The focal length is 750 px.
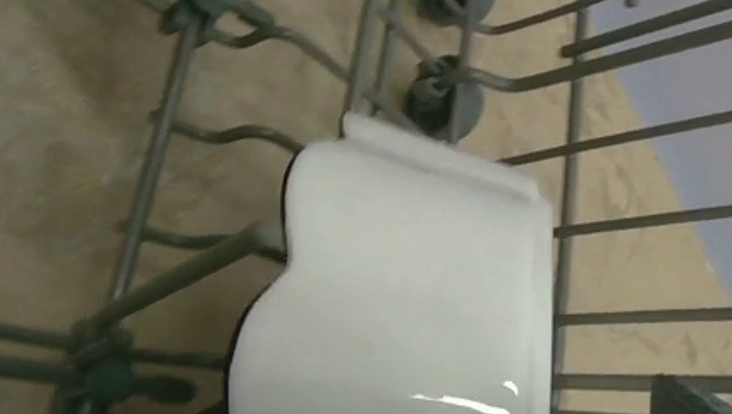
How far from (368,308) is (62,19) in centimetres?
13.1

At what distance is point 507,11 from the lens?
1.190 ft

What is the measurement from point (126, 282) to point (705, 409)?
0.13m

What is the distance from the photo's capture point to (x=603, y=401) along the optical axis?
1.267 feet

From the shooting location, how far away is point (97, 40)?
0.667ft

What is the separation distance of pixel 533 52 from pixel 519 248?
0.918ft

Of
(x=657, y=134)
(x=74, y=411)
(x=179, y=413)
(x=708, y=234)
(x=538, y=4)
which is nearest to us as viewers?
(x=74, y=411)

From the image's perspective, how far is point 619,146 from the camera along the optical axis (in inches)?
16.81

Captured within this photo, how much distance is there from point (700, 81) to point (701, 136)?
43mm

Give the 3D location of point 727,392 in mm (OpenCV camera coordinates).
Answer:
(253, 131, 492)

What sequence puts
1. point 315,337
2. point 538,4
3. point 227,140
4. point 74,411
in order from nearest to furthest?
point 315,337
point 74,411
point 227,140
point 538,4

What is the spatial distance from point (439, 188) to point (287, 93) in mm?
135

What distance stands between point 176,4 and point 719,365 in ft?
1.47

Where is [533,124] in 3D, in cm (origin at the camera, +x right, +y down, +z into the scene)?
(8.5, -4.2, 36.9)

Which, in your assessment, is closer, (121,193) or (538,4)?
(121,193)

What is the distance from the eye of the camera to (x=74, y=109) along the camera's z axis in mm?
198

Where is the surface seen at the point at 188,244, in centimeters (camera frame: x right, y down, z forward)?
(-4.6, 1.0, 20.6)

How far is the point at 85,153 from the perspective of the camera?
0.20 metres

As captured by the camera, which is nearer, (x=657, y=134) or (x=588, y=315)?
(x=588, y=315)

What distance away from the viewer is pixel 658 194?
17.99 inches

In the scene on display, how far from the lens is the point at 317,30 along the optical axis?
257 millimetres

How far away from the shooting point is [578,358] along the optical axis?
37.6 cm

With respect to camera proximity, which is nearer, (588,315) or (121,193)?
(121,193)
